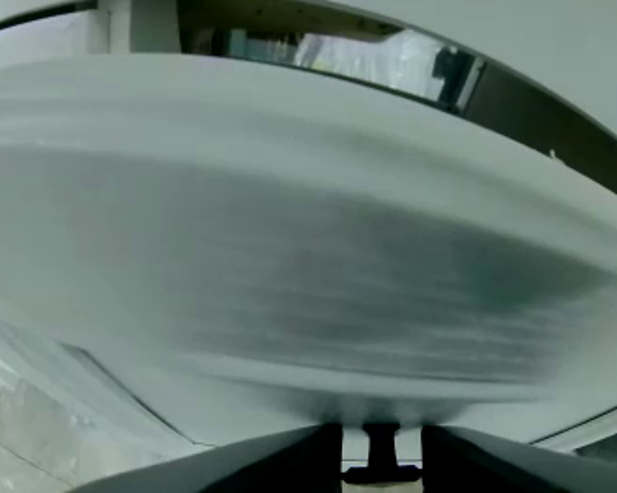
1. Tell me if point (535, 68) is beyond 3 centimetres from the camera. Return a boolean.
true
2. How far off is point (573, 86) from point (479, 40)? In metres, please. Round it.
I get 0.04 metres.
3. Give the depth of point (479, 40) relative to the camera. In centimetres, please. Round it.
I'd say 7 centimetres.
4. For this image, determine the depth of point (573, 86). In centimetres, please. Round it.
Depth: 7 centimetres.
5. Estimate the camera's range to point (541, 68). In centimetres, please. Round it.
7 centimetres or so.
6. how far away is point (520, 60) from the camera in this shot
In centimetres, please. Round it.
I'd estimate 7 centimetres.
